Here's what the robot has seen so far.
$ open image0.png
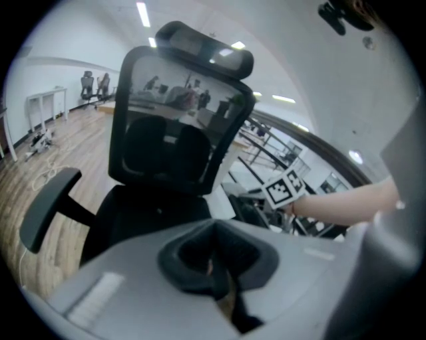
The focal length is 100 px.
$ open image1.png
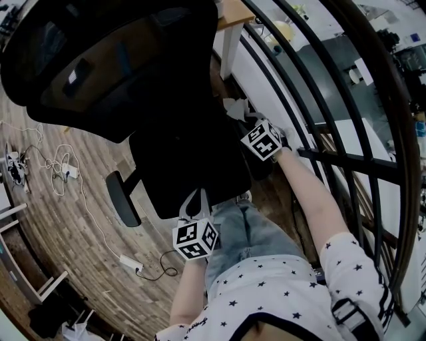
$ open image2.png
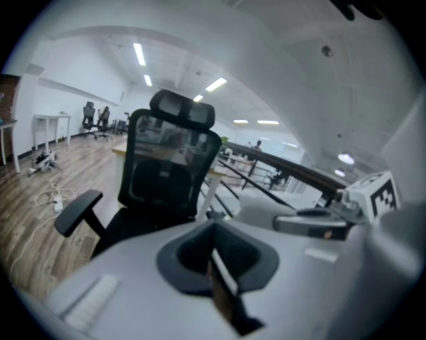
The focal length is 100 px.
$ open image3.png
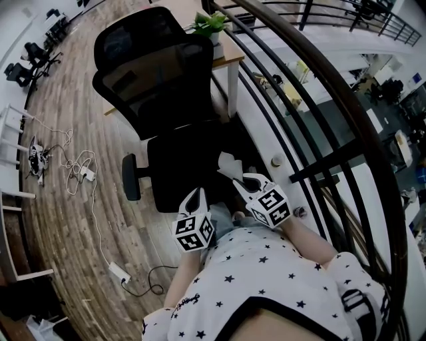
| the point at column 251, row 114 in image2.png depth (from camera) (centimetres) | 481.7 |
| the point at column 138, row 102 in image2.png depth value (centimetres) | 407.2 |
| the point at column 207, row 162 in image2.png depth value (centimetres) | 58.7 |
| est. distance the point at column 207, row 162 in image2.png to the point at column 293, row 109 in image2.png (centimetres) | 233.9 |
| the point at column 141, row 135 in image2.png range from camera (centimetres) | 44.2 |
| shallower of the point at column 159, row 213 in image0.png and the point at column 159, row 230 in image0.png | point at column 159, row 230 in image0.png |
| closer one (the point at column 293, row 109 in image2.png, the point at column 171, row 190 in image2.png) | point at column 171, row 190 in image2.png |
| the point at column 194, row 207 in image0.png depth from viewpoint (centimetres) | 46.3 |
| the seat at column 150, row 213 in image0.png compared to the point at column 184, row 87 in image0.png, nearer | point at column 184, row 87 in image0.png |
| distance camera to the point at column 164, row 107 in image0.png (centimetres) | 28.0 |
